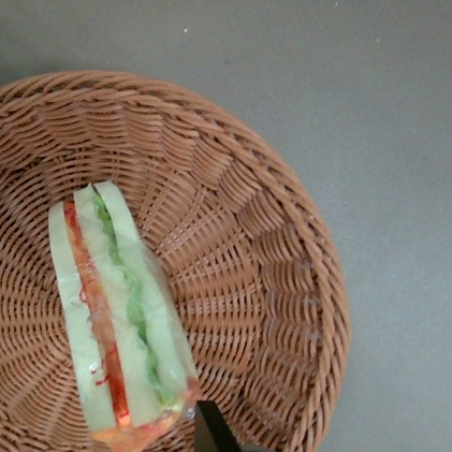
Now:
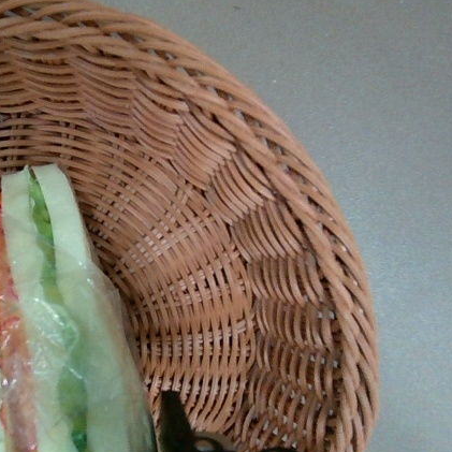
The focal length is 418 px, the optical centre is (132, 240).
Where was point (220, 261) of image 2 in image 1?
[232, 240]
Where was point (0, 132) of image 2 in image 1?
[68, 162]
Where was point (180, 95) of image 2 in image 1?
[193, 126]
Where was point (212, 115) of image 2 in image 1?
[214, 137]
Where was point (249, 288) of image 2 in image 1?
[255, 259]
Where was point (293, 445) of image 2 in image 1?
[297, 367]
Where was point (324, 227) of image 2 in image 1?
[297, 204]
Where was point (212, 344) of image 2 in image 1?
[231, 302]
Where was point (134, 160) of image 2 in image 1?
[164, 173]
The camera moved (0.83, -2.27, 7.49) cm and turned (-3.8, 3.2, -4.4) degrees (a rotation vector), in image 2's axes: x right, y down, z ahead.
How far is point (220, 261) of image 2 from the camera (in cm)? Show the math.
Match in image 1: (232, 240)
Lens distortion: small
Without the rotation = (232, 240) rotated by (3.8, -3.2, 4.4) degrees = (209, 219)
Shift in y = 219 - 261 = -42 px
Pixels from centre = 219 - 240 = -21 px
Depth = (focal length * move down - pixels from centre * move ahead) / shift = (418 * (-2.27) - (-21) * 7.49) / (-42) = (-948.86 - (-157.29)) / (-42) = -791.57 / (-42) = 18.8 cm
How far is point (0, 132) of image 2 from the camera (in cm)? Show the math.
Match in image 1: (68, 162)
Lens distortion: small
Without the rotation = (68, 162) rotated by (3.8, -3.2, 4.4) degrees = (50, 126)
Shift in x = 50 - 0 = 50 px
Pixels from centre = 50 - 132 = -82 px
Depth = (focal length * move right - pixels from centre * move ahead) / shift = (418 * 0.83 - (-82) * 7.49) / 50 = (346.94 - (-614.18)) / 50 = 961.12 / 50 = 19.2 cm
